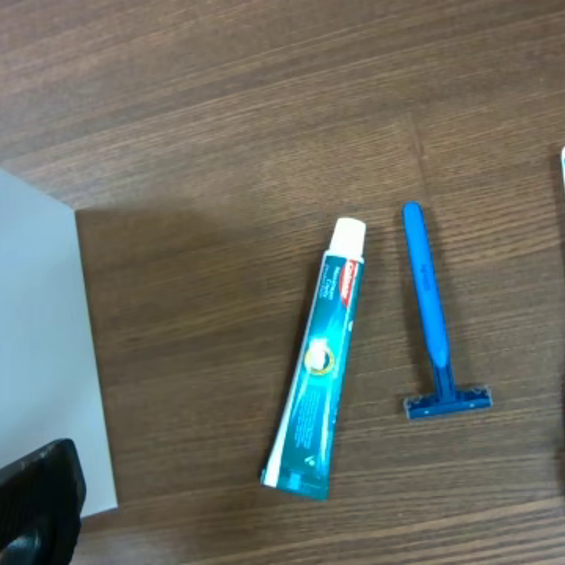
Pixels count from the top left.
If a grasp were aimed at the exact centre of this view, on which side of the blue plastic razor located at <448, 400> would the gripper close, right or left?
Left
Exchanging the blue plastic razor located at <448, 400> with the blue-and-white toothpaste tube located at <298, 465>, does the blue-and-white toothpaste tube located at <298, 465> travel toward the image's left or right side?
Right
